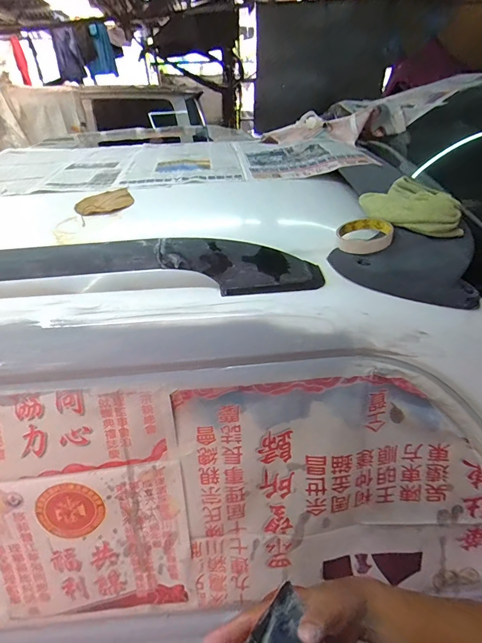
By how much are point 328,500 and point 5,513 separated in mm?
479

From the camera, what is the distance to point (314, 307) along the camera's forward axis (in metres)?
0.50

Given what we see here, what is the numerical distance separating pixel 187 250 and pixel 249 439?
0.29 m

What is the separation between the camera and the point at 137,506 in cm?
54.8

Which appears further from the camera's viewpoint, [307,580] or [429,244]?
[307,580]

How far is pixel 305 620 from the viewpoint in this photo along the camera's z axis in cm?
33.1

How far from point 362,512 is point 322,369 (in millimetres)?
256

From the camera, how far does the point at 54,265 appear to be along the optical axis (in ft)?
1.68

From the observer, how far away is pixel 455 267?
524 mm

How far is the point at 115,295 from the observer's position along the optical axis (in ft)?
1.71

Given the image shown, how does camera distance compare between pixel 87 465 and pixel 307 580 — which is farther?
pixel 307 580

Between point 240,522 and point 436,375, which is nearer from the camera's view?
point 436,375

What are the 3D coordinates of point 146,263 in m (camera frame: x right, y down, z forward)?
(-0.132, -0.081, 0.508)

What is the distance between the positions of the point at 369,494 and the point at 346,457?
0.09 meters

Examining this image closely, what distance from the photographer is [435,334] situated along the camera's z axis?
49.9 centimetres

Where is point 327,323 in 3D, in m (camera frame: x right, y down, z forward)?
(0.117, 0.003, 0.492)

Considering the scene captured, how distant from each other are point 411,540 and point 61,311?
2.112 feet

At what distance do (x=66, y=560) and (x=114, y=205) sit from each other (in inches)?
24.88

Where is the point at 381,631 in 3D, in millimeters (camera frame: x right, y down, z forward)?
(151, 332, 390)

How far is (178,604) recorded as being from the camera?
604 mm

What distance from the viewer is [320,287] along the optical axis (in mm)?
520
